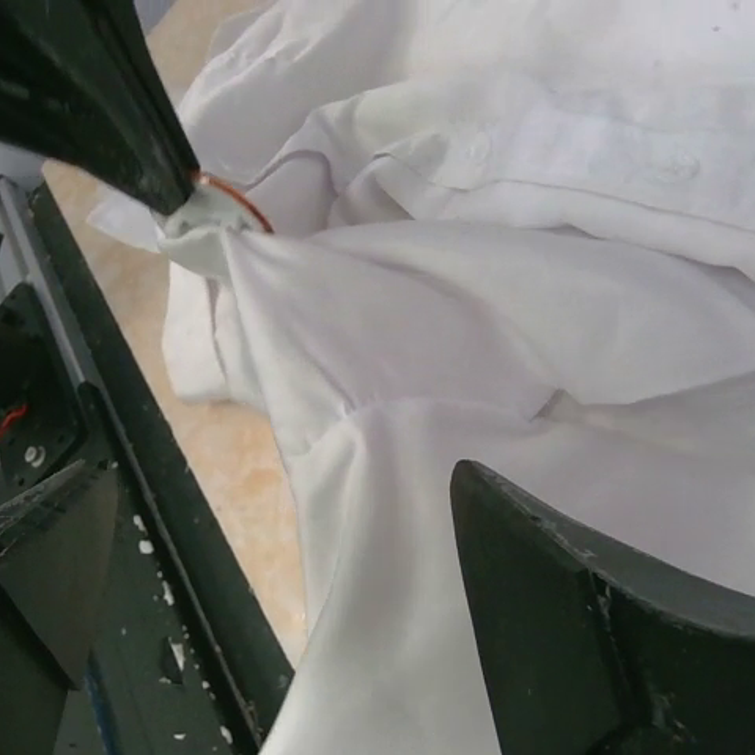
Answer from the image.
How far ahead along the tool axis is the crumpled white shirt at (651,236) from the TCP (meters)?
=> 0.090
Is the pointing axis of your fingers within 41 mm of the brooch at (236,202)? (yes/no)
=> Yes.
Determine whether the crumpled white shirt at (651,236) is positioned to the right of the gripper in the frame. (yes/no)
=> Yes.
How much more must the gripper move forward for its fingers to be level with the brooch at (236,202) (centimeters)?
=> 8.4
